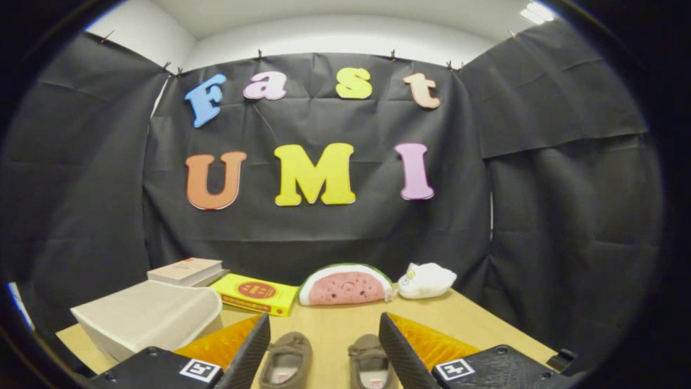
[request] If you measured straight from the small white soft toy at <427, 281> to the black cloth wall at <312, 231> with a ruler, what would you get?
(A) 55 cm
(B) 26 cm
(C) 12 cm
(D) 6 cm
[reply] A
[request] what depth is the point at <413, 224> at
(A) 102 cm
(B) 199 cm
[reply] A
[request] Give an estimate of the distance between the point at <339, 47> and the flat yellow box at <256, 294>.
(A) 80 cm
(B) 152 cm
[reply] B
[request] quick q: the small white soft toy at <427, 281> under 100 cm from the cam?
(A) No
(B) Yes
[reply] B
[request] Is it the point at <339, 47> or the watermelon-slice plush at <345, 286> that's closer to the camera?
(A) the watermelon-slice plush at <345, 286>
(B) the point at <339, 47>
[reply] A
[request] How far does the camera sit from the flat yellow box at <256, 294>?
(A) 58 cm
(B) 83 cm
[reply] A
